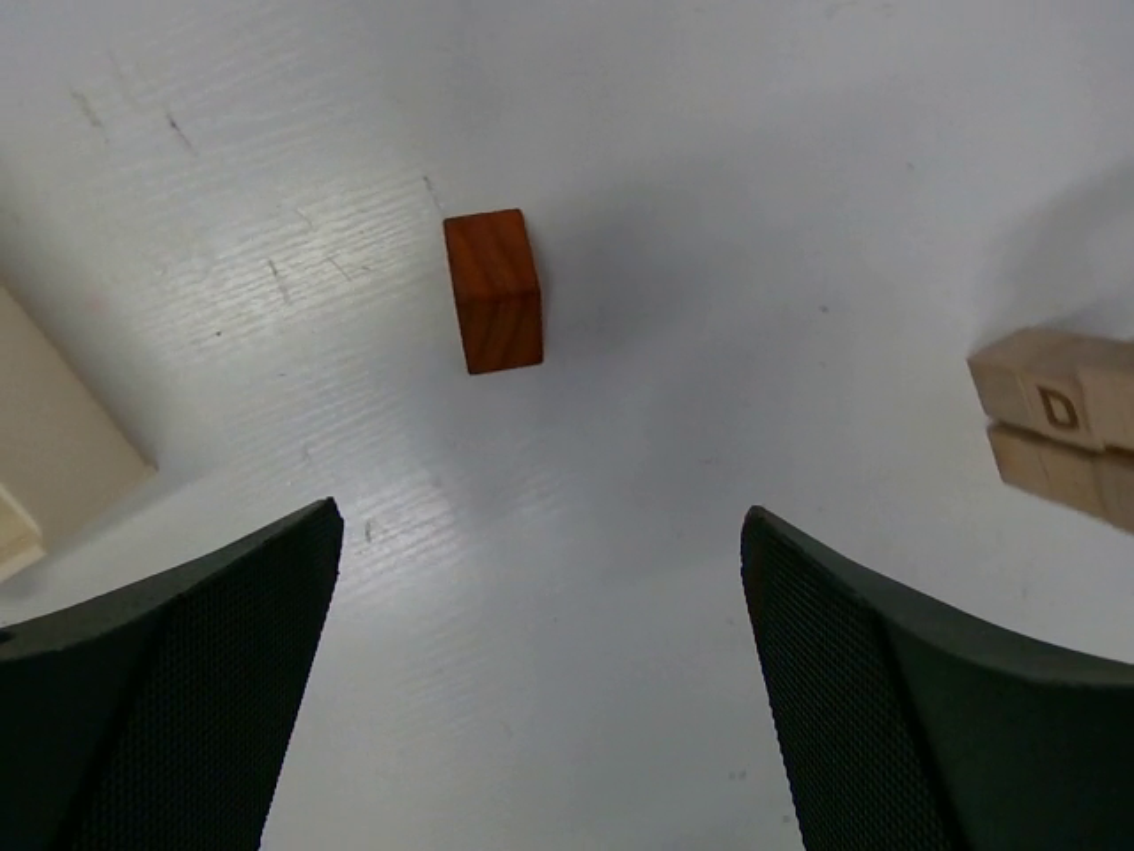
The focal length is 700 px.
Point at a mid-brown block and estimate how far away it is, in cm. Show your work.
Position in the image: (498, 296)
Opposite edges: (484, 213), (509, 367)
Size in pixels = √((509 - 484)² + (367 - 213)²) = 156 px
Actual size ≈ 5.7 cm
Distance = focal length × actual size / size in pixels = 700 × 5.7 / 156 = 25.6 cm
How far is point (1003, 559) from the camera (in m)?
0.325
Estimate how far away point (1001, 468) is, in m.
0.311
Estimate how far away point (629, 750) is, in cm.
32.1
